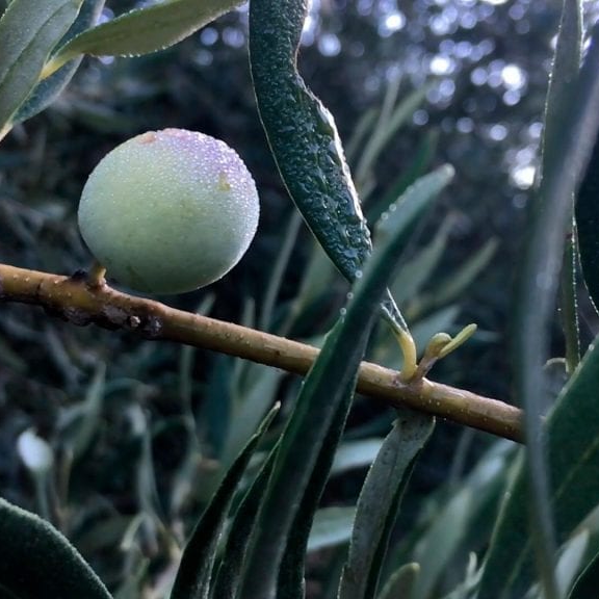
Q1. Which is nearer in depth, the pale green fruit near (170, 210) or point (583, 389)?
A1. point (583, 389)

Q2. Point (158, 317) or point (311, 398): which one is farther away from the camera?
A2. point (158, 317)

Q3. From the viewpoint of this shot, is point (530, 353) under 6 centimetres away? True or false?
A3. false

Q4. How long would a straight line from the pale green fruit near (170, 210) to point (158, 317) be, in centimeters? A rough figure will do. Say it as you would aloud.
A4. one centimetre

